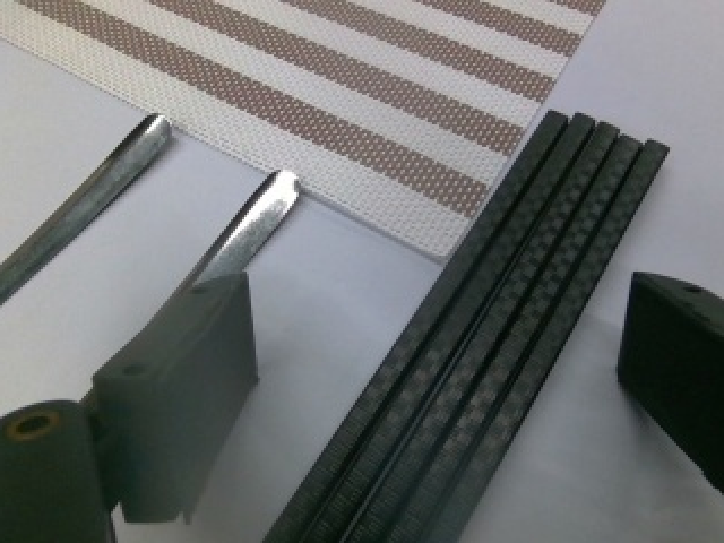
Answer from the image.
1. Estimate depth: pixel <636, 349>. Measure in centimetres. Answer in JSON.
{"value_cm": 8.2}
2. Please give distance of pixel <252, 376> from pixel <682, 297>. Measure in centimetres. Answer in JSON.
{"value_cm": 8.0}
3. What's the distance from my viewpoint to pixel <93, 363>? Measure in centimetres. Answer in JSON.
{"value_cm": 10.8}
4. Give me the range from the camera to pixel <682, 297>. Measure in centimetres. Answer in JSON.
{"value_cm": 7.4}
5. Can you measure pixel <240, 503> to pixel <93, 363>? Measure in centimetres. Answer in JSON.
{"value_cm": 4.4}
